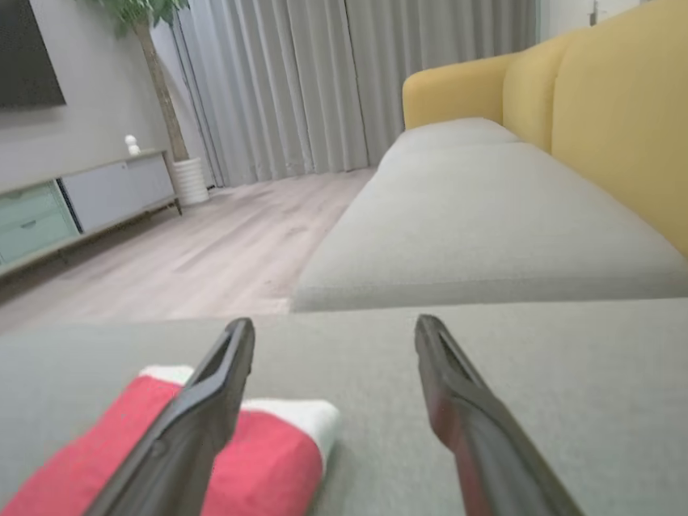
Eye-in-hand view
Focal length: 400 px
So how far away from us is the surface at 29,244 in this picture?
[A] 1.91 m
[B] 3.47 m
[A] 1.91 m
What's the extra depth of the surface at 444,101 beyond the surface at 643,62?
[A] 1.85 m
[B] 1.16 m
[A] 1.85 m
More than 2.7 m between the camera and the surface at 78,277?
[A] Yes
[B] No
[B] No
the surface at 580,236 or the surface at 378,207 nearer to camera
[A] the surface at 580,236
[B] the surface at 378,207
[A] the surface at 580,236
Say whether the surface at 39,134 is located less than 1 m from the camera that shot this.
[A] Yes
[B] No
[B] No
how far apart the surface at 643,62 and the surface at 444,101
[A] 2.90 m
[B] 1.96 m
[B] 1.96 m
Distance of the surface at 39,134 relative to the surface at 78,277?
[A] 1.62 m
[B] 1.00 m
[B] 1.00 m
